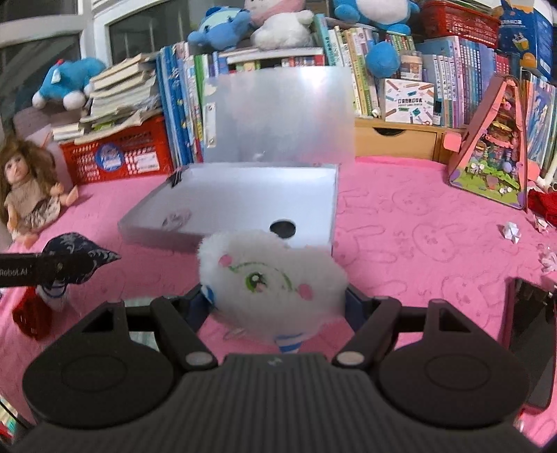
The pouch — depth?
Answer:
19 centimetres
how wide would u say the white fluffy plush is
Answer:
5 centimetres
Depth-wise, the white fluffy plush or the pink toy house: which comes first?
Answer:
the white fluffy plush
